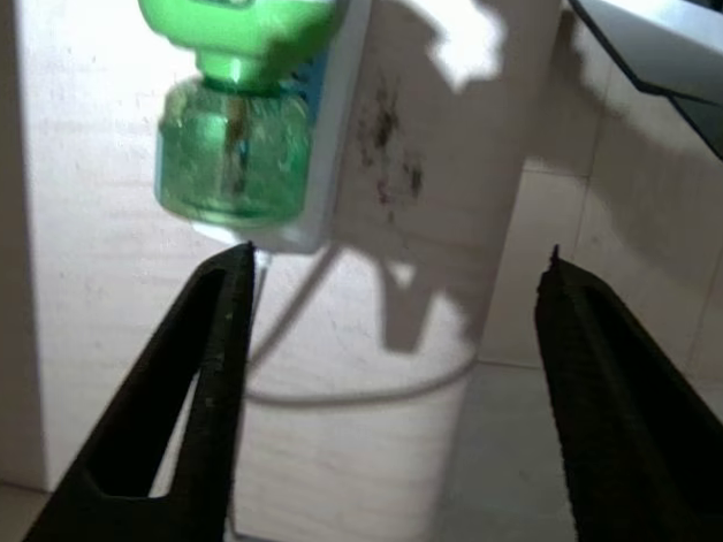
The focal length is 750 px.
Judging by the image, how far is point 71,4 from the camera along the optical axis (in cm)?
28.8

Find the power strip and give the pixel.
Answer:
(340, 111)

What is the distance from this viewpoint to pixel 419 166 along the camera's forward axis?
301 mm

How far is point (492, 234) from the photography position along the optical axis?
0.312 meters

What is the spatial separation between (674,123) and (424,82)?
2.663ft

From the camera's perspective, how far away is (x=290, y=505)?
0.378 metres

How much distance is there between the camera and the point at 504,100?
0.287 meters

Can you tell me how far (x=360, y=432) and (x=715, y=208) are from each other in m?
0.845

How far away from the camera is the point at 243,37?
177 mm

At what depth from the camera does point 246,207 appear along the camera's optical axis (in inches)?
8.01

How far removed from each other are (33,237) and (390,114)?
0.558ft

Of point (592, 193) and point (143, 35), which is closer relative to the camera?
point (143, 35)

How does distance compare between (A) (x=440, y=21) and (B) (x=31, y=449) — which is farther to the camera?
(B) (x=31, y=449)

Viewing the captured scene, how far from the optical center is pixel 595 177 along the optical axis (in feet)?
3.376

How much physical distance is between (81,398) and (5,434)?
0.179 ft

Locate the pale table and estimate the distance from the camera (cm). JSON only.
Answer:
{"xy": [118, 167], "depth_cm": 31.4}

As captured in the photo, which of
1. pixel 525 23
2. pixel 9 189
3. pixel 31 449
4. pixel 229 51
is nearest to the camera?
pixel 229 51

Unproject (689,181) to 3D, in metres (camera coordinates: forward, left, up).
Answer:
(1.020, -0.437, 0.120)

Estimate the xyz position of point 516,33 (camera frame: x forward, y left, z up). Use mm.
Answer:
(277, -55, 86)
